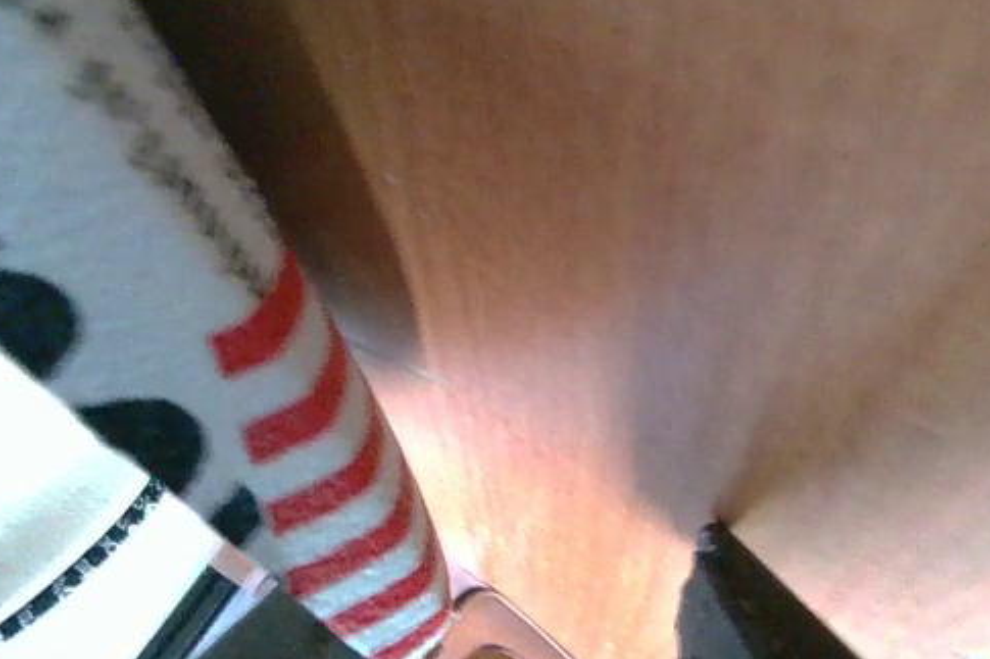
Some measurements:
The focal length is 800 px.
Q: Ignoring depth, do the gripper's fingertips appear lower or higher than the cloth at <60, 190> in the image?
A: lower
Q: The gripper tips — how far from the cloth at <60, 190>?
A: 7.0 cm
